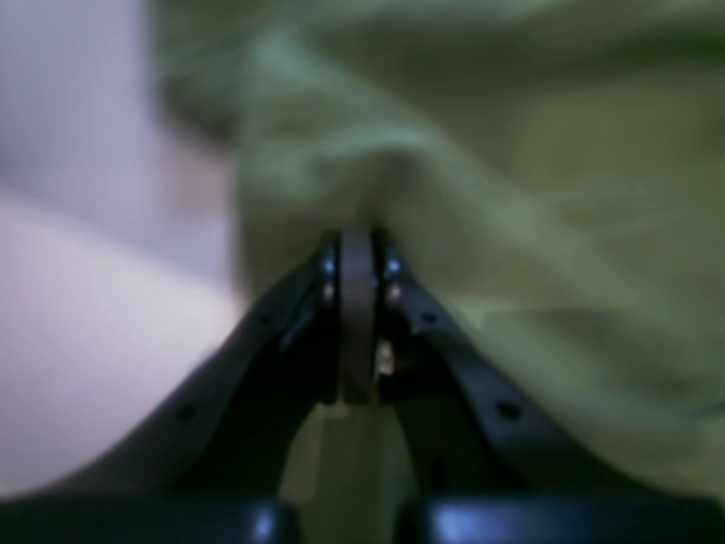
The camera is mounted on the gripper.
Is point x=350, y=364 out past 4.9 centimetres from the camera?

yep

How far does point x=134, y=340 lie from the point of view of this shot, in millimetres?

Close to 132 millimetres.

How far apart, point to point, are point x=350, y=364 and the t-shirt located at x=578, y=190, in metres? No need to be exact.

Looks like 0.08 metres.

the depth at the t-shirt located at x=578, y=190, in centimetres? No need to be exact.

Around 12 centimetres.

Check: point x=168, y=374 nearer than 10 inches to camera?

yep

